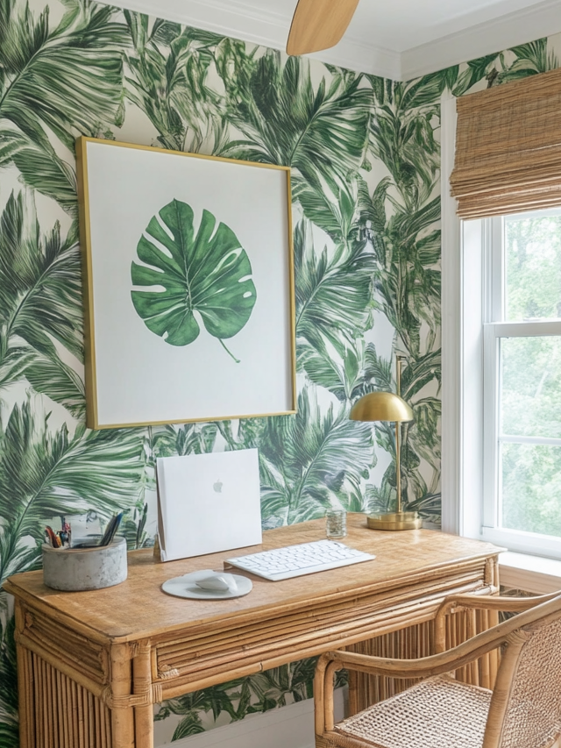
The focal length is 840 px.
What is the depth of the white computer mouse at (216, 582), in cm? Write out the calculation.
Edge pixels: (194, 581), (237, 585)
True size: about 10.2 cm
Size in the image = sqrt((237 - 194)^2 + (585 - 581)^2) = 43 px
Distance from the camera = focal length * true size / size in the image = 840 * 10.2 / 43 = 199.3 cm
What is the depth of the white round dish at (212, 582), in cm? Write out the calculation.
Edge pixels: (161, 585), (252, 586)
True size: about 22.4 cm
Size in the image = sqrt((252 - 161)^2 + (586 - 585)^2) = 91 px
Distance from the camera = focal length * true size / size in the image = 840 * 22.4 / 91 = 206.8 cm
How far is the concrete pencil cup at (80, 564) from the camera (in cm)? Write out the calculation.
Edge pixels: (43, 570), (127, 562)
True size: about 20.5 cm
Size in the image = sqrt((127 - 43)^2 + (570 - 562)^2) = 84 px
Distance from the camera = focal length * true size / size in the image = 840 * 20.5 / 84 = 205.0 cm
